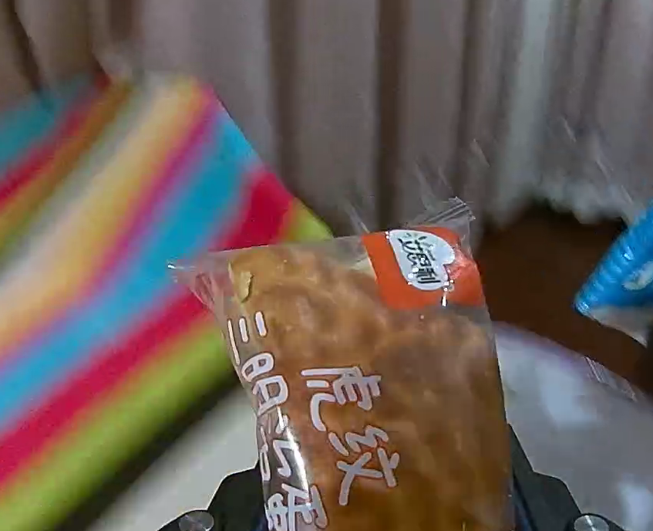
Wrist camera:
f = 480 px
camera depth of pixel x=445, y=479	3.5 in
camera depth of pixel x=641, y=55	41.9 in
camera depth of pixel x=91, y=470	11.1 in
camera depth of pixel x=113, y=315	15.7 in
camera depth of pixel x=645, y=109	45.2 in
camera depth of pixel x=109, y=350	14.5 in
